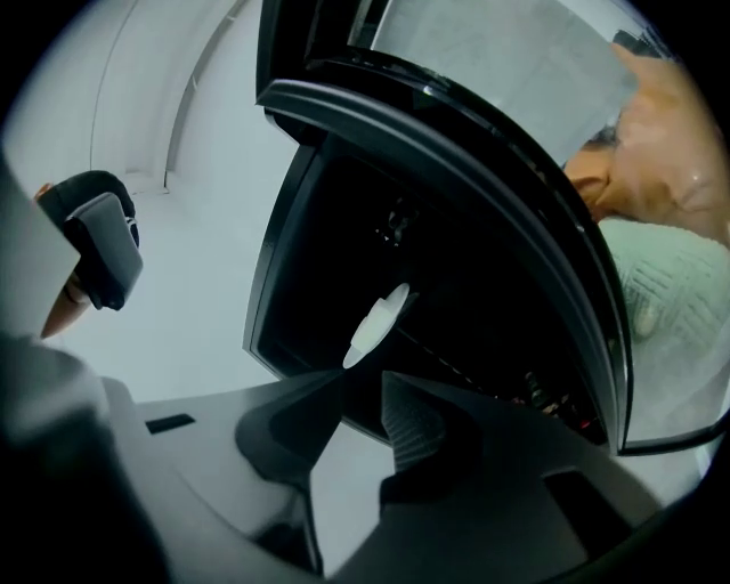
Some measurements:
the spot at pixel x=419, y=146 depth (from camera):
67 mm
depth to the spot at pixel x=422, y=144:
65 mm
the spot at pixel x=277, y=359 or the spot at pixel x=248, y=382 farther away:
The spot at pixel x=248, y=382
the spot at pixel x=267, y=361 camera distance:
267 mm
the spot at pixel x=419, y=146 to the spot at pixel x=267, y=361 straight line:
340 mm
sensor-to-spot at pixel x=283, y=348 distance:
288 mm
